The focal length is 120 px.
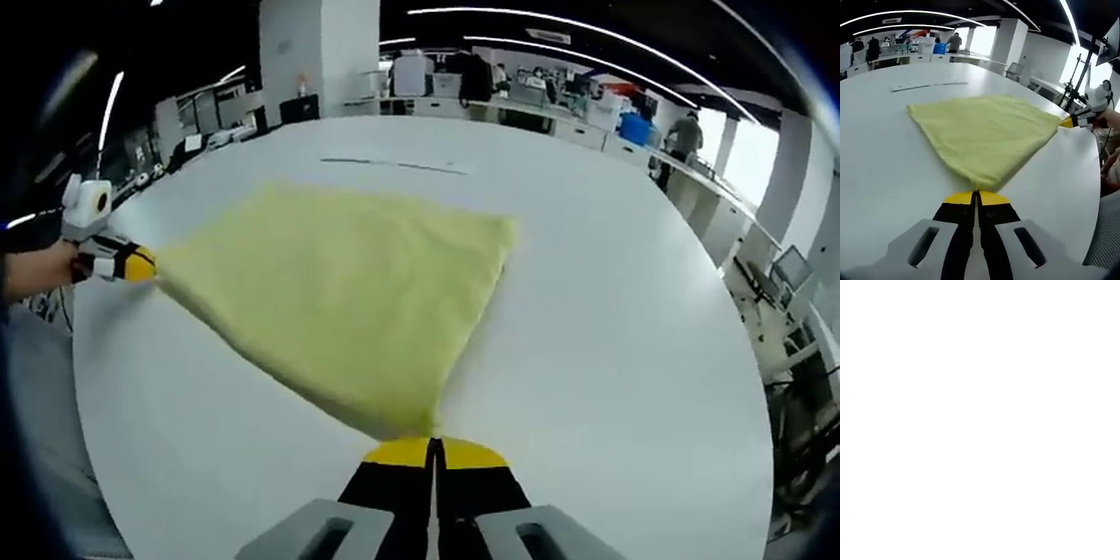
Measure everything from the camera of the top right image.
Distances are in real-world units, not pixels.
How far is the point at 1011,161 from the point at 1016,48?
15.527 feet

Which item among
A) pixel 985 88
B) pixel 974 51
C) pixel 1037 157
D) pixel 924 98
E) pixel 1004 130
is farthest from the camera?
pixel 974 51

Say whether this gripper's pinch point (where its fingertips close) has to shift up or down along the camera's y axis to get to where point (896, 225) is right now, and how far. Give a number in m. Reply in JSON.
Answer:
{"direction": "down", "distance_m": 0.035}

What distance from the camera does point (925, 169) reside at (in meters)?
0.14

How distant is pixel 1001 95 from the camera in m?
0.41

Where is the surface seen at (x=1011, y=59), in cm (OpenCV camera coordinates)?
(112.7, -282.9, 358.6)

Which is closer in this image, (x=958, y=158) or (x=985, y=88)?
(x=958, y=158)

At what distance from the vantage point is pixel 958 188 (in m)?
0.13

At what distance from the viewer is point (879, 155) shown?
13.0 cm

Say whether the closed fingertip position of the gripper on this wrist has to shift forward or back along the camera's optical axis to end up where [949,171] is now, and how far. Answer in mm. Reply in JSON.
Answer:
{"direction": "forward", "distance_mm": 22}

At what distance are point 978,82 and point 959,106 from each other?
11.52 inches

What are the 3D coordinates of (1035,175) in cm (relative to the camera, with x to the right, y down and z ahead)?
(8.6, 5.4, 17.1)

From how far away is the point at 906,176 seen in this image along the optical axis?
0.406 feet

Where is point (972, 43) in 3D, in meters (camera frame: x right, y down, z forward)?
(-0.322, -4.987, 4.966)

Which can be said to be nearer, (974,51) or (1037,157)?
(1037,157)

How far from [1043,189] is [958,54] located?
140.58 inches

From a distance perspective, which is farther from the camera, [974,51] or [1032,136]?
[974,51]

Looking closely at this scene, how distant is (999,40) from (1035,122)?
4.64 meters

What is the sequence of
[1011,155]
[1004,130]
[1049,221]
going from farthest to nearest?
[1004,130]
[1011,155]
[1049,221]

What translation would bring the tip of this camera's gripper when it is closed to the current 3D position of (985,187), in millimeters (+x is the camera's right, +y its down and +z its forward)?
(14, 3, 5)

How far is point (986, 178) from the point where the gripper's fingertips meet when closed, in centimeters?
2.0

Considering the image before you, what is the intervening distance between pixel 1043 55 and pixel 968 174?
17.377 ft

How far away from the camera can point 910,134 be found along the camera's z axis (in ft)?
0.57

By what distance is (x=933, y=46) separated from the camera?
174.6cm

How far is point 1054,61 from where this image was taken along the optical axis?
10.872 feet

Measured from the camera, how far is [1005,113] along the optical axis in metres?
0.30

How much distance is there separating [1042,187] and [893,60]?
346.4cm
